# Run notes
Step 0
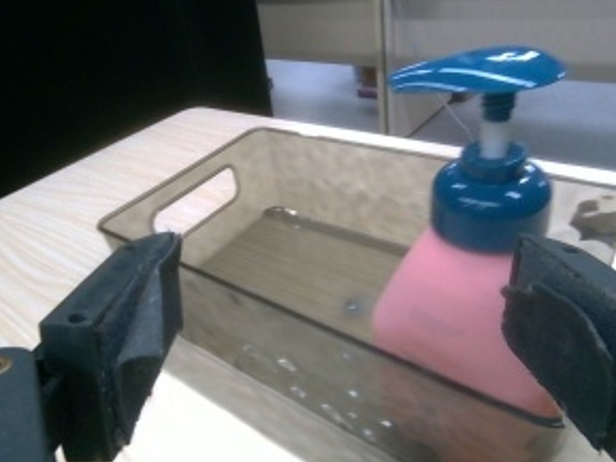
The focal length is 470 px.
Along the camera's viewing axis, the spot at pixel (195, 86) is 1.440 meters out.
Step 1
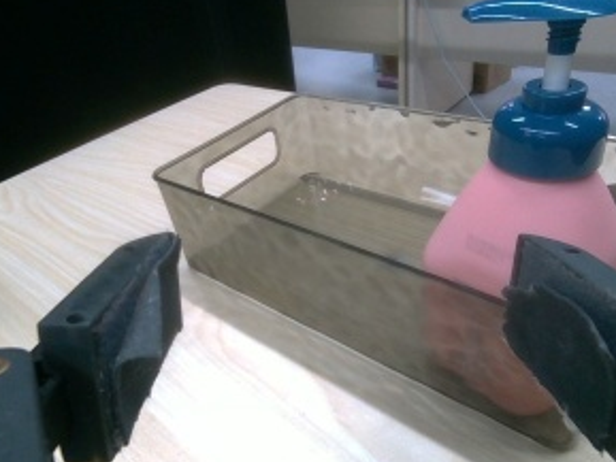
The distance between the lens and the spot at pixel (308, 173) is 0.417 meters.
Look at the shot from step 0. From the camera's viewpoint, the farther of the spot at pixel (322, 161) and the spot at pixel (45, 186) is the spot at pixel (45, 186).
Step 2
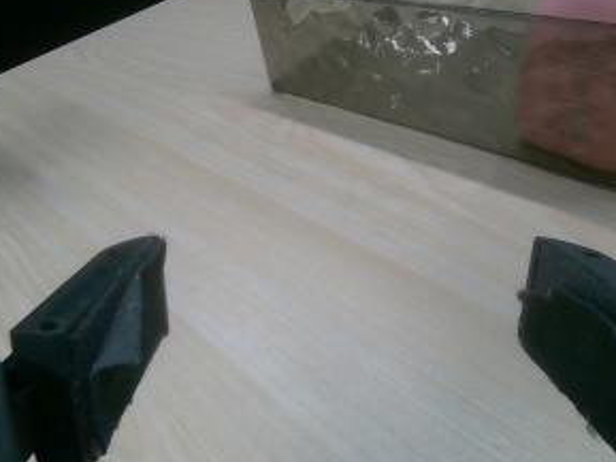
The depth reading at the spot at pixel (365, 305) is 0.198 meters.
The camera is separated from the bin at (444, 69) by 0.241 meters.
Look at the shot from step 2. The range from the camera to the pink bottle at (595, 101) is 0.202 meters.
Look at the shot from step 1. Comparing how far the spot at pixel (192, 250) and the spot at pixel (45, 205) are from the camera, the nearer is the spot at pixel (192, 250).
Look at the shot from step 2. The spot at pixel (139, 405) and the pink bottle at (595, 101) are 0.229 meters apart.
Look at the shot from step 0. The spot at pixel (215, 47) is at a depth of 1.380 meters.
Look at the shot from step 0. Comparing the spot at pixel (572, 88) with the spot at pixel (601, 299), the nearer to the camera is the spot at pixel (601, 299).
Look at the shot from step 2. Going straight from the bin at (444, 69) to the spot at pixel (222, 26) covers 0.309 meters.
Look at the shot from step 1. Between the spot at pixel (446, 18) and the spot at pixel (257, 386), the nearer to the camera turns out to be the spot at pixel (257, 386).
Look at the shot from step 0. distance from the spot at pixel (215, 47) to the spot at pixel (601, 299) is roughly 1.458 meters
